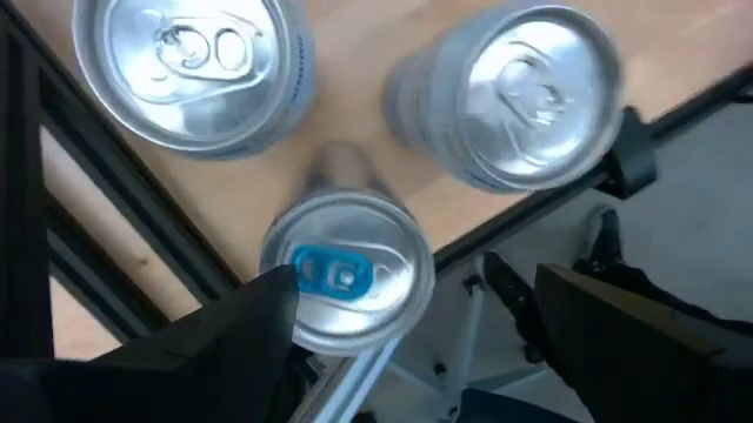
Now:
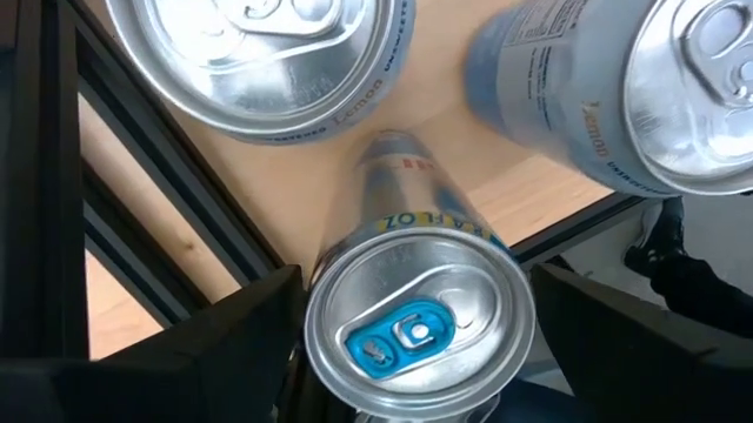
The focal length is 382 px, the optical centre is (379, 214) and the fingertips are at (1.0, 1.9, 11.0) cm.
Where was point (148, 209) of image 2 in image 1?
[103, 227]
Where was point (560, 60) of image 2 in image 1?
[424, 95]
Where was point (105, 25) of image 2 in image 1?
[69, 67]
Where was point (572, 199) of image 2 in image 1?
[483, 208]
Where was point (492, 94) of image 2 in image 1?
[400, 121]
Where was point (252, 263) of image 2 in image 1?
[205, 276]
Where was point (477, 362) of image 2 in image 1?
[385, 315]
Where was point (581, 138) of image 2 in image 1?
[443, 151]
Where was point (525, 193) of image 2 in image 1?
[446, 203]
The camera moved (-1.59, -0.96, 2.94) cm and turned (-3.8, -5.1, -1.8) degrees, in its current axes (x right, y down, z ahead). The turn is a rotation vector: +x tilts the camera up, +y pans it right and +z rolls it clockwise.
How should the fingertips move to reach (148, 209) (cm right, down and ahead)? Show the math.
Match in image 1: (103, 227)
Lens distortion: small
Without the rotation = (103, 227) rotated by (3.8, 5.1, 1.8) degrees = (152, 194)
Parallax in y = 194 - 209 = -15 px
Pixels from centre = 194 - 214 = -20 px
Depth = (focal length × move down - pixels from centre × move ahead) / parallax = (382 × (-0.96) - (-20) × 2.94) / (-15) = (-366.72 - (-58.8)) / (-15) = -307.92 / (-15) = 20.5 cm
Right of the camera = (x - centre x) × depth / focal length = (148 - 379) × 20.5 / 382 = -12.4 cm
Down from the camera = (y - centre y) × depth / focal length = (209 - 214) × 20.5 / 382 = -0.3 cm
Offset = (right, down, depth) - fingertips = (-12.4, -0.3, 20.5) - (1.0, 1.9, 11.0) = (-13.4, -2.2, 9.5) cm
Would closing now pinch that exact spot? no
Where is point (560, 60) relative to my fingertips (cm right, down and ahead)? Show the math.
Match in image 1: (424, 95)
Lens distortion: small
Without the rotation = (424, 95) rotated by (3.8, 5.1, 1.8) degrees = (465, 67)
Parallax in x = 465 - 560 = -95 px
Pixels from centre = 465 - 379 = 86 px
Depth = (focal length × move right - pixels from centre × move ahead) / parallax = (382 × (-1.59) - 86 × 2.94) / (-95) = (-607.38 - 252.84) / (-95) = -860.22 / (-95) = 9.1 cm
Right of the camera = (x - centre x) × depth / focal length = (560 - 379) × 9.1 / 382 = 4.3 cm
Down from the camera = (y - centre y) × depth / focal length = (60 - 214) × 9.1 / 382 = -3.7 cm
Offset = (right, down, depth) - fingertips = (4.3, -3.7, 9.1) - (1.0, 1.9, 11.0) = (3.3, -5.6, -1.9) cm
Would closing now pinch that exact spot? no
